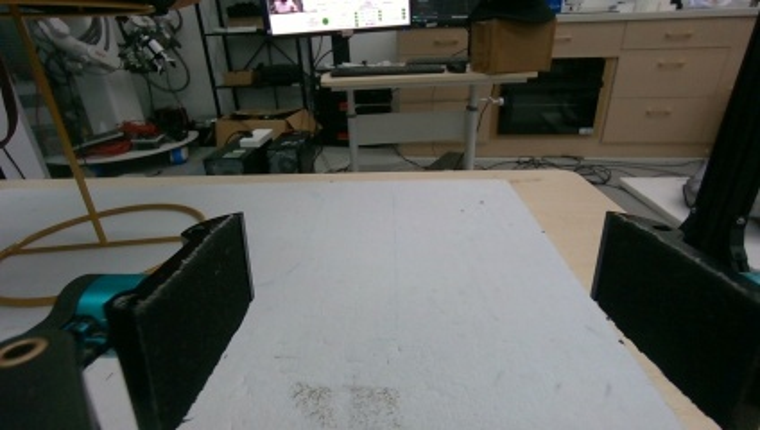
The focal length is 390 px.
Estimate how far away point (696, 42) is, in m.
2.185
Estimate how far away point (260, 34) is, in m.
2.919
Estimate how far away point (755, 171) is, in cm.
86.2
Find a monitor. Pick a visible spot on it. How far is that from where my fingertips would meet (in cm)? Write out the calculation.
Where the fingertips would meet: pixel (410, 237), depth ≈ 11.2 cm
Monitor: pixel (307, 22), depth ≈ 161.2 cm
Ahead = object depth - fingertip depth = 161.2 - 11.2 = 150.0 cm
Right of the fingertips ≈ -30.9 cm
Down from the fingertips ≈ -80.5 cm
Total distance = √(ahead² + right² + down²) = √(150.0² + (-30.9)² + (-80.5)²) = 173.0 cm
